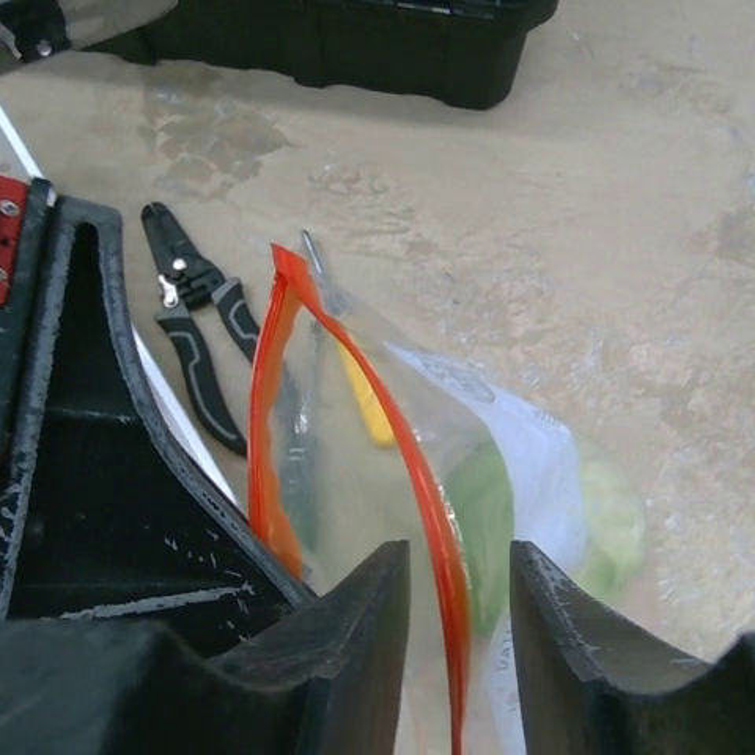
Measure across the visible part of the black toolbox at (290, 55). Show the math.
Physical span: about 27.7 cm
Opposite edges: (114, 55), (519, 55)
Apparent span = 519 - 114 = 405 px
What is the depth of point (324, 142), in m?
0.46
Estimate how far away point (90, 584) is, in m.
0.14
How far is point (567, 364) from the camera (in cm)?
43.1
